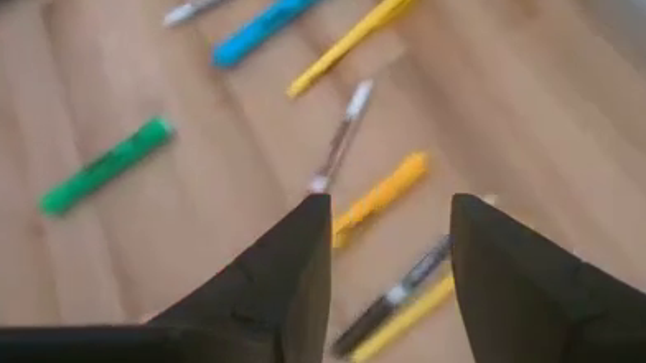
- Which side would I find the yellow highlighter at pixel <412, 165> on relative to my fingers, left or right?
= right
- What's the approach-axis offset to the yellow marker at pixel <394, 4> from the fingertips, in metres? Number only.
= 0.325
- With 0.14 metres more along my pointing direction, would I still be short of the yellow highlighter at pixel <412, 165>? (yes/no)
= Yes.
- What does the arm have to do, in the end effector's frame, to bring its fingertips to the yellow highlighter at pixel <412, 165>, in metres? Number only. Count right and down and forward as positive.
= 0.034, 0.093, 0.226
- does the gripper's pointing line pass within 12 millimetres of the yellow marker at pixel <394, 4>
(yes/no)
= No.
